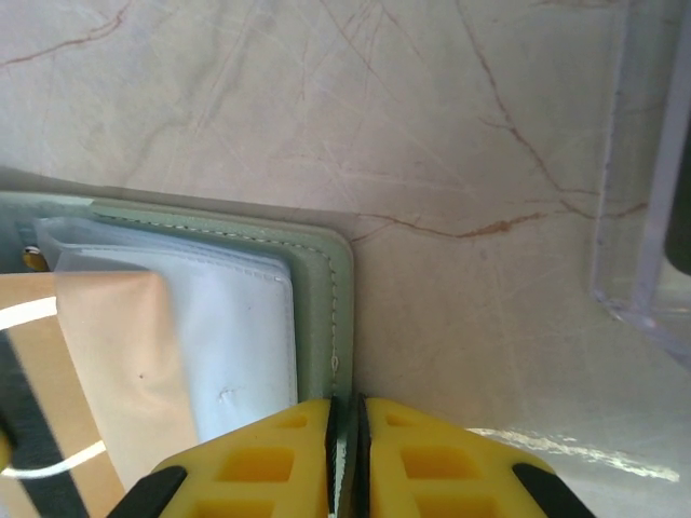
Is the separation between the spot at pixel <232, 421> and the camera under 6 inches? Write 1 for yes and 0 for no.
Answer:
1
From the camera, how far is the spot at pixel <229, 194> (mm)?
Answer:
The spot at pixel <229, 194> sits about 81 millimeters away.
